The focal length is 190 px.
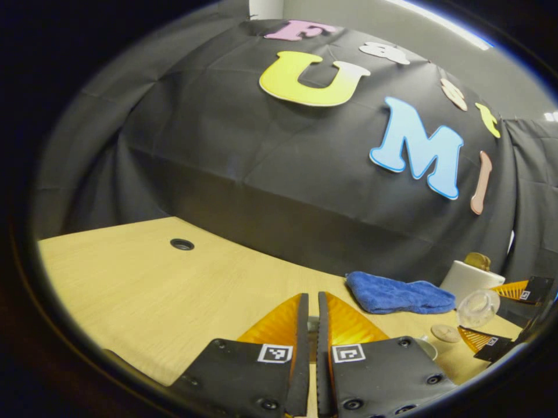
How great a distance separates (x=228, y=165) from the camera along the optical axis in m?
0.522

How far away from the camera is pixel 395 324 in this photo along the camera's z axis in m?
0.254

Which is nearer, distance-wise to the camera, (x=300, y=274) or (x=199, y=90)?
(x=300, y=274)

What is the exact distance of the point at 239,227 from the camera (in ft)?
1.750

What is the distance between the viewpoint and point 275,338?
62 millimetres

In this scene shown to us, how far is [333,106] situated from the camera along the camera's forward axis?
0.490 metres

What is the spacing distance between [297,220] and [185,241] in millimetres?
309

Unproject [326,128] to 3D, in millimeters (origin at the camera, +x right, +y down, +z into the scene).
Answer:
(133, -277, 494)

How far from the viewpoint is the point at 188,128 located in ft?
1.718

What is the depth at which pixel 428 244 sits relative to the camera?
1.508ft

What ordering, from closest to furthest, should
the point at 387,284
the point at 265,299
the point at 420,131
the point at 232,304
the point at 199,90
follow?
the point at 232,304 → the point at 265,299 → the point at 387,284 → the point at 420,131 → the point at 199,90

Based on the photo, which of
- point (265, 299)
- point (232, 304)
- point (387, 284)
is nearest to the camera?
point (232, 304)

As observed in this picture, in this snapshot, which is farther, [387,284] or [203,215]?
[203,215]

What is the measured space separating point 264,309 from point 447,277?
0.651 m

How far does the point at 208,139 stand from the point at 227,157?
10.3cm

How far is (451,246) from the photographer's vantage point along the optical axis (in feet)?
1.460

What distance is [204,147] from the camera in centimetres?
52.4

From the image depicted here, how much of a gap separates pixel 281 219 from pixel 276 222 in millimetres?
15

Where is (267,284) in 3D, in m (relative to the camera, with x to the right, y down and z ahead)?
(-0.028, 0.172, 0.350)

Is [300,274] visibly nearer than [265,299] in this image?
No

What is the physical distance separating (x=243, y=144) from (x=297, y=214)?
28.3cm

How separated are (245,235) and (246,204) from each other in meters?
0.101

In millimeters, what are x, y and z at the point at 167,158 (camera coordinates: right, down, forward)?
(-395, -195, 540)
